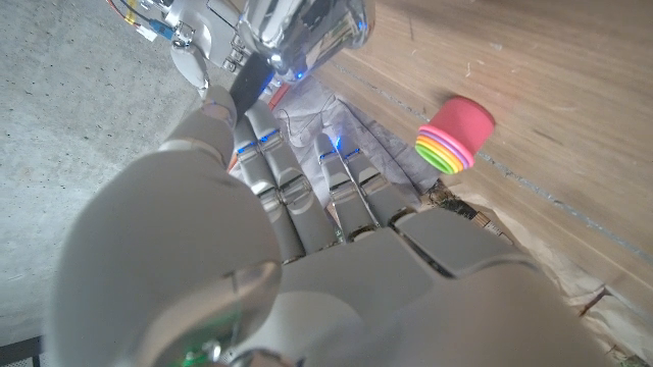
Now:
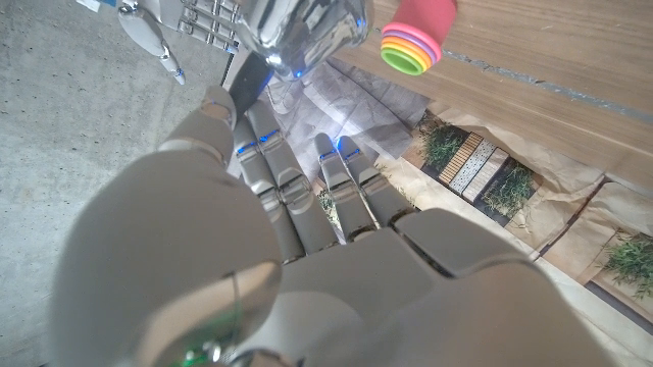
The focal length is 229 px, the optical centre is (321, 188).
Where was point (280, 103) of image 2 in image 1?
[296, 136]
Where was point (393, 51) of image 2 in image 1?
[427, 150]
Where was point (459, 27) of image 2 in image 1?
[491, 138]
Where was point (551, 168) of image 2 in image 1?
[553, 267]
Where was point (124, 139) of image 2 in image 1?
[137, 137]
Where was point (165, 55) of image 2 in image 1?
[204, 87]
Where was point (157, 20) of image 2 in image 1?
[204, 55]
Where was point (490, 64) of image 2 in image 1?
[513, 172]
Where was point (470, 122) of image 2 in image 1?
[479, 202]
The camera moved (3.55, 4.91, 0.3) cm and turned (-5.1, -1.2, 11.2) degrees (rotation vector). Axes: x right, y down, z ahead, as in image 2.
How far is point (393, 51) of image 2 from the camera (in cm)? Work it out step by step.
In image 1: (427, 150)
Lens distortion: small, but non-square pixels can throw off triangulation
Depth ~ 23.9 cm
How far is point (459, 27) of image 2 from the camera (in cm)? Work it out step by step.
In image 1: (491, 138)
Lens distortion: small, but non-square pixels can throw off triangulation
Depth ~ 25.1 cm
